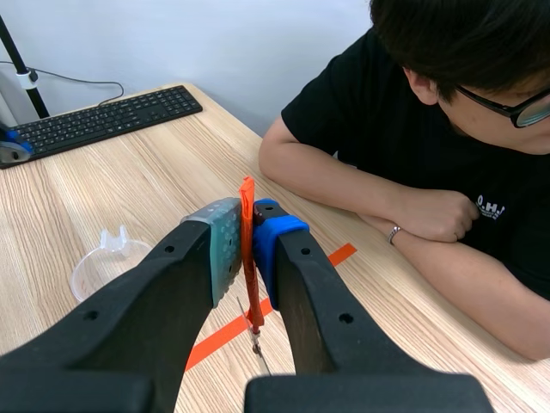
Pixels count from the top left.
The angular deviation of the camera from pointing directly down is 44 deg.
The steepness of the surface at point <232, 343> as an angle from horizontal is 0 deg.
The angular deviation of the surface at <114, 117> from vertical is 86 deg.
